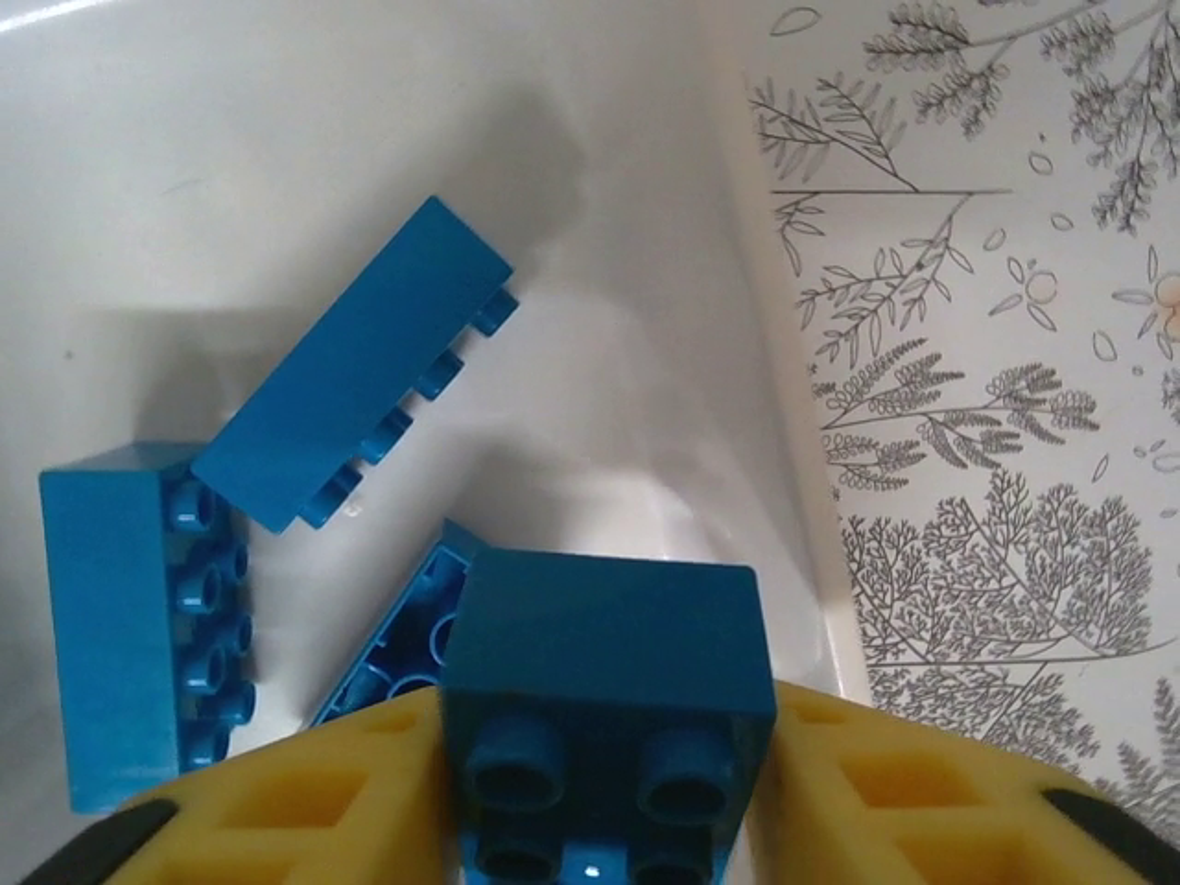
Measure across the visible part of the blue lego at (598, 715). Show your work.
Physical span ≈ 3.2 cm
Edge pixels: (443, 715), (775, 715)
Span in the image = 775 − 443 = 332 px
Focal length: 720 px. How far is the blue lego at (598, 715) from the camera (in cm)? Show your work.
Distance from the camera = focal length × physical span ÷ span in the image = 720 × 3.2 ÷ 332 = 6.9 cm
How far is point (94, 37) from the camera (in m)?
0.14
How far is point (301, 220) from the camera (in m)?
0.15
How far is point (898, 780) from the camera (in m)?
0.07
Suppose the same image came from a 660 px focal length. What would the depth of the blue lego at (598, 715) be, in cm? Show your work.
Distance from the camera = focal length × physical span ÷ span in the image = 660 × 3.2 ÷ 332 = 6.4 cm
